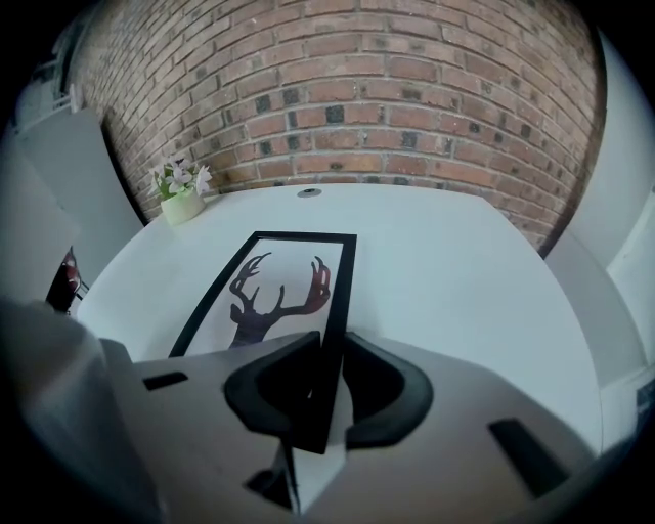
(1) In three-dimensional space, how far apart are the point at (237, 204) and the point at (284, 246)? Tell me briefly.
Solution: approx 28.1 cm
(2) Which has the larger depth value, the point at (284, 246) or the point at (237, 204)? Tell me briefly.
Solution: The point at (237, 204), it's more distant.
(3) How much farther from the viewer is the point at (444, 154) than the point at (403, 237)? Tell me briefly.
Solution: My estimate is 8.8 cm.
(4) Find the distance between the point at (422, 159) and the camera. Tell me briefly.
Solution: It's roughly 32.8 cm from the lens.
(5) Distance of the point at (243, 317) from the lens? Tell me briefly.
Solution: It's 13.5 cm away.
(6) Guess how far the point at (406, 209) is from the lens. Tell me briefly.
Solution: Depth: 27.8 cm.
